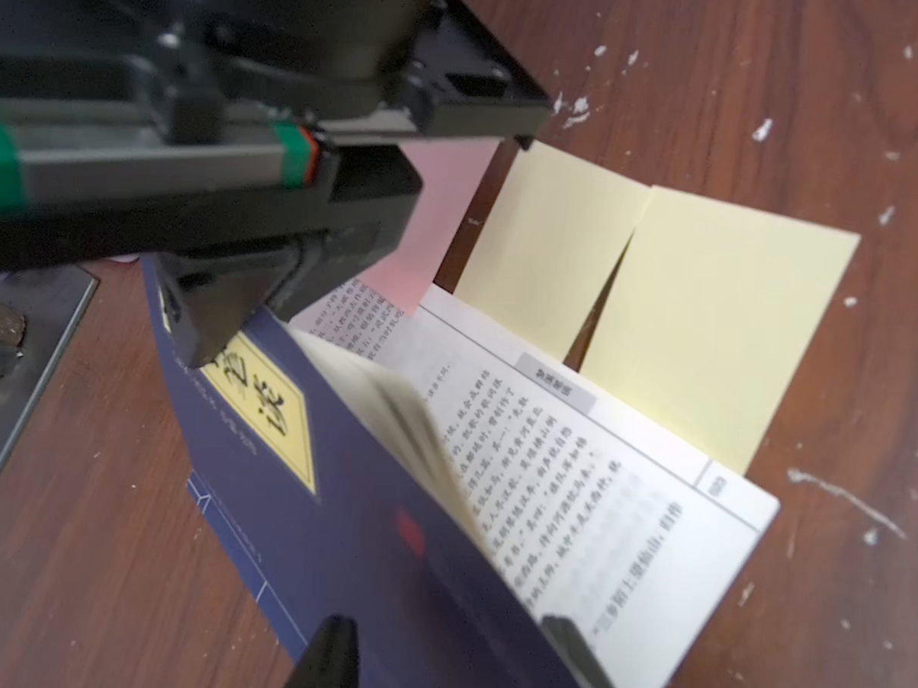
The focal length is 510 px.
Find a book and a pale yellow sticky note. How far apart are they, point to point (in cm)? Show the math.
Book: at (583, 502), depth ≈ 15.5 cm
Pale yellow sticky note: at (726, 283), depth ≈ 15.5 cm
Offset in the image plane ≈ 7.6 cm
Depth offset = 15.5 - 15.5 = 0.0 cm
Straight-line distance = √(offset in the image plane² + depth offset²) = √(7.6² + 0.0²) = 7.6 cm
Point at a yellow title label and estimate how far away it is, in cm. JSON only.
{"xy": [248, 379], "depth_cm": 12.7}
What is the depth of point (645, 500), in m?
0.15
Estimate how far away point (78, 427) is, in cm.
29.7
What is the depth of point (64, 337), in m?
0.33
